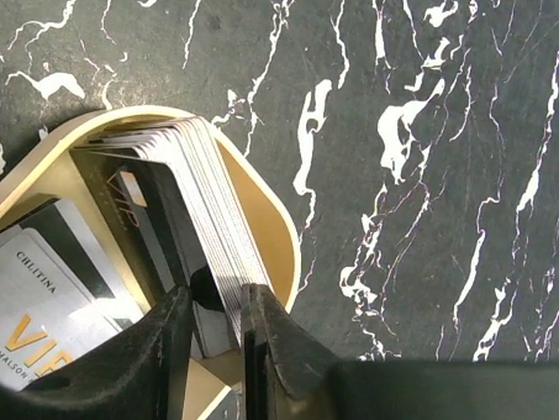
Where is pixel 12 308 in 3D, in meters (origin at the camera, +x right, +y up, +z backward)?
(-0.087, -0.032, -0.150)

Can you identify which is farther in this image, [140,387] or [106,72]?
[106,72]

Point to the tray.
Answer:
[273,234]

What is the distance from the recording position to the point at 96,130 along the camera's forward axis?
15.3 centimetres

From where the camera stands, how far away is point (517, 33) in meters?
0.286

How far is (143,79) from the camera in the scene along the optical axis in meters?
0.179

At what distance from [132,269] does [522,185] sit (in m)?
0.252

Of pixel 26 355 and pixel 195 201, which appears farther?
pixel 26 355

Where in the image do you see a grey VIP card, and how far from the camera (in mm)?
(9, 313), 149 mm

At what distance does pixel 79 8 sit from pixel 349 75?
0.394ft

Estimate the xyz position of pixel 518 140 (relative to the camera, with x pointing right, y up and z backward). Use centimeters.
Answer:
(14.4, 4.2, -30.6)

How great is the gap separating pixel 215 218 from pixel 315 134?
0.352 feet

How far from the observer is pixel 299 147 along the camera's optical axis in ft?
0.727

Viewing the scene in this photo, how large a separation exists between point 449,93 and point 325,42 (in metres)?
0.085

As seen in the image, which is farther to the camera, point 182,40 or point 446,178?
point 446,178

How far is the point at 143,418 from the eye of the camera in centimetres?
5.9

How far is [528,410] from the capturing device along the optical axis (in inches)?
1.31

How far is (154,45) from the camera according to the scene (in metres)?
0.179

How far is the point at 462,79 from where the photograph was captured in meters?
0.269
